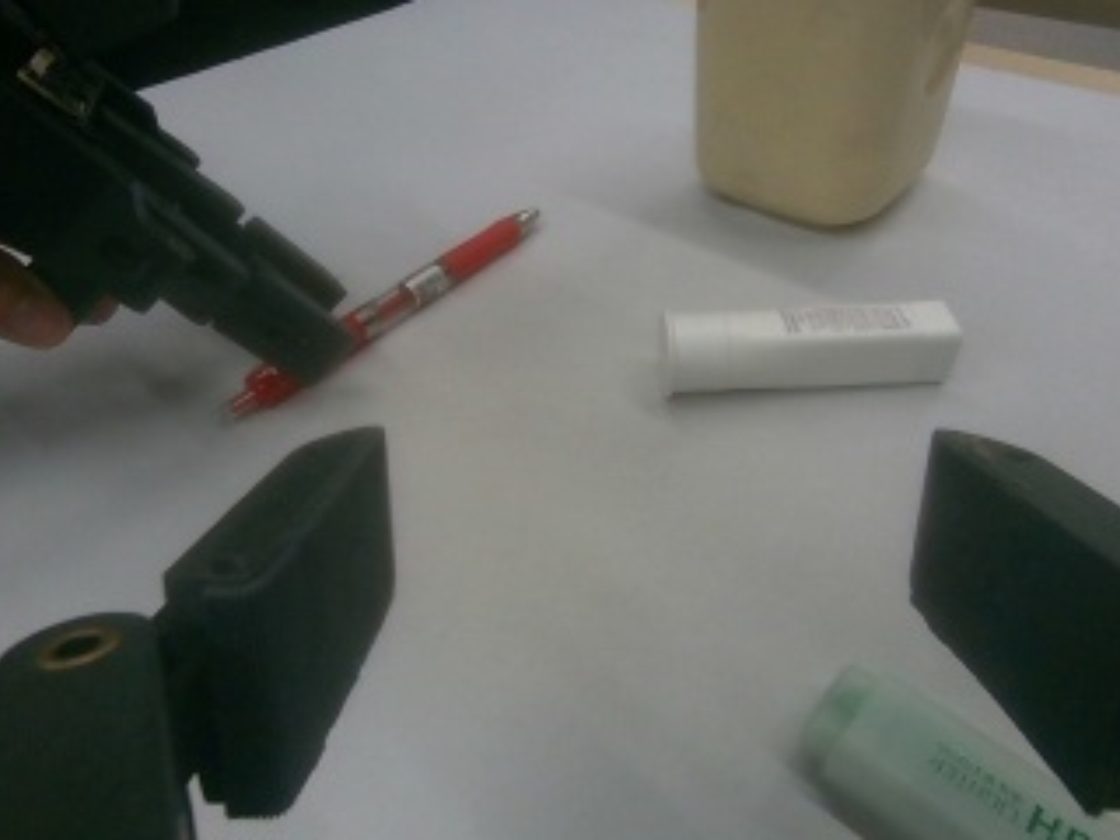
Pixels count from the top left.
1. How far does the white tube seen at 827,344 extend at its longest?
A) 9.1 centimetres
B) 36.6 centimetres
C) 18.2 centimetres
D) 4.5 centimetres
A
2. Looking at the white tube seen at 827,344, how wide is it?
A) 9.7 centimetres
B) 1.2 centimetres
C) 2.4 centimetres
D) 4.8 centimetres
C
